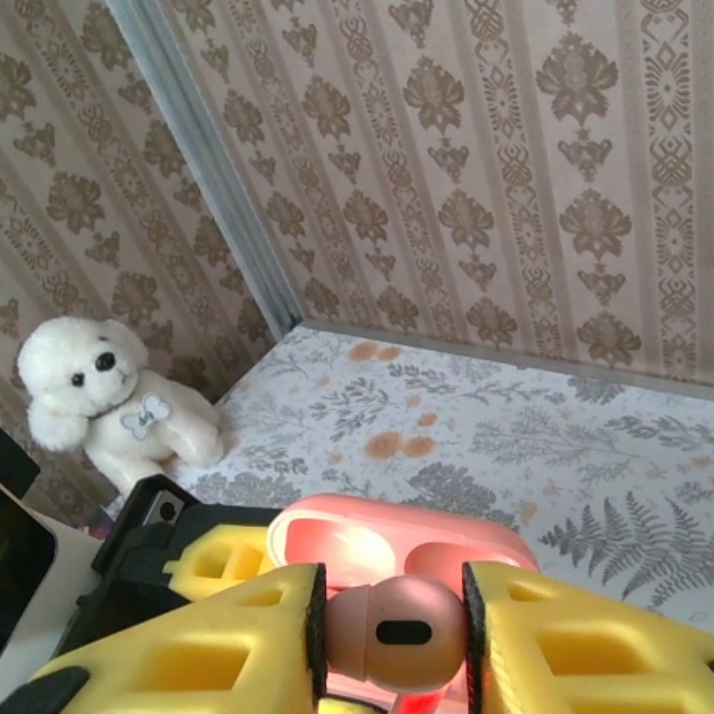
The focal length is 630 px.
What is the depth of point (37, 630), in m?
0.16
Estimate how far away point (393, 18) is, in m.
0.57
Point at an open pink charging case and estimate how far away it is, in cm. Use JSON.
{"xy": [352, 532], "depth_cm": 13.9}
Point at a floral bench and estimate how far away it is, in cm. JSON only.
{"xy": [642, 483], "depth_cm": 54.1}
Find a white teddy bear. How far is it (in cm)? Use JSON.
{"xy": [110, 393], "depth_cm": 65.8}
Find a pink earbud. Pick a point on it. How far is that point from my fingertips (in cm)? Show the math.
Where the fingertips would meet: pixel (395, 593), depth: about 9.3 cm
Pink earbud: pixel (399, 635), depth: about 8.4 cm
Ahead = object depth - fingertip depth = 8.4 - 9.3 = -0.9 cm
Right of the fingertips: about 0.0 cm
Down from the fingertips: about 0.2 cm
Straight-line distance = sqrt(ahead^2 + right^2 + down^2) = sqrt((-0.9)^2 + 0.0^2 + 0.2^2) = 0.9 cm
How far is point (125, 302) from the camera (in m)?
0.79
